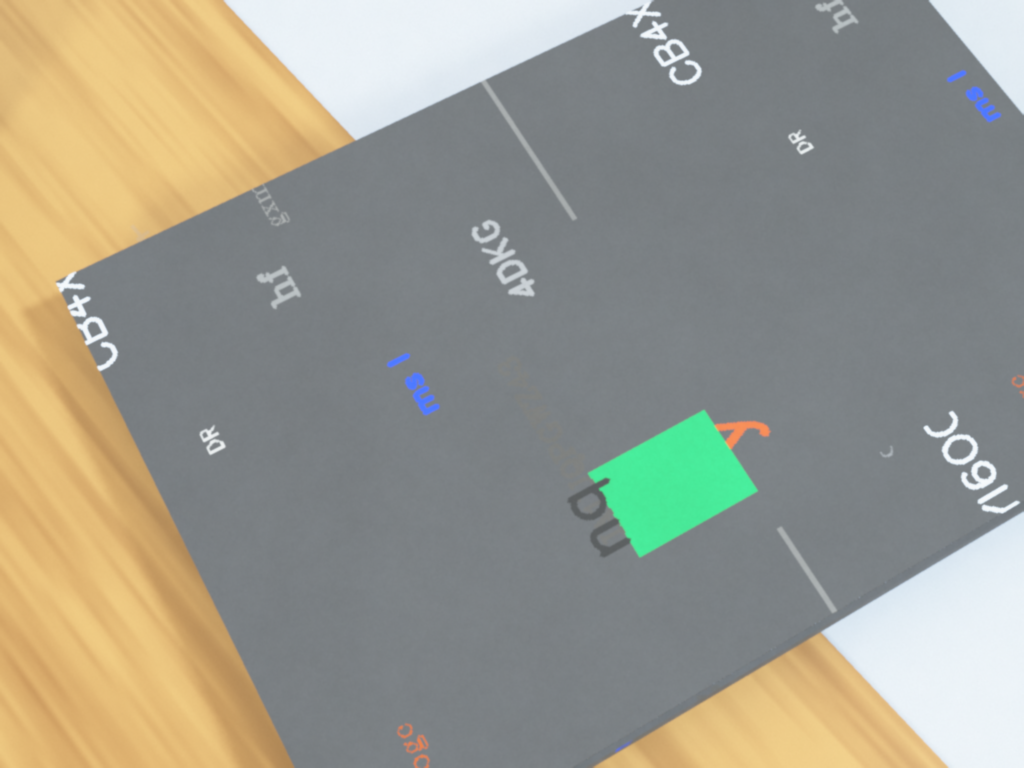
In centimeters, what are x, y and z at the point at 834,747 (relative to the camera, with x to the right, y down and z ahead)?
(5.3, 6.0, 22.3)

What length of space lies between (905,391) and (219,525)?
120 mm

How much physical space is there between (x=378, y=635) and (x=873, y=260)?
0.365ft

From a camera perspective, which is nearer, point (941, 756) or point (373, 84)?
point (941, 756)

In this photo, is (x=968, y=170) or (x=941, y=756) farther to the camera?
(x=968, y=170)

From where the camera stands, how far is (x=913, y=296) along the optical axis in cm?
24.4

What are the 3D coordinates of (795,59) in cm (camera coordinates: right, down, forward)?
(5.5, -6.3, 26.3)

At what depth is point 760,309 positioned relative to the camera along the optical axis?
24.2 centimetres

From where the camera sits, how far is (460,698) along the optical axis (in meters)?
0.216

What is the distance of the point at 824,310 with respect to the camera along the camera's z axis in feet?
0.795

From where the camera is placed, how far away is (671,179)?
0.827ft

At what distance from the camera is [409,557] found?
224 mm

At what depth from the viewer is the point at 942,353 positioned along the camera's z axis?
0.239 m

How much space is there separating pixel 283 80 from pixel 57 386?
0.076 m

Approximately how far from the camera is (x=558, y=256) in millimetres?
246

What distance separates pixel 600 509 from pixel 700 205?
0.062 meters

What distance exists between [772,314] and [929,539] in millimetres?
48

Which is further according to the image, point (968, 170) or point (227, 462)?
point (968, 170)

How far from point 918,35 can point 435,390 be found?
12.0cm

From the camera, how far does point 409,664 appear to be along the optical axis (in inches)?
8.58

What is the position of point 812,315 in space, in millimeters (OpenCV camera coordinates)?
(54, -12, 242)
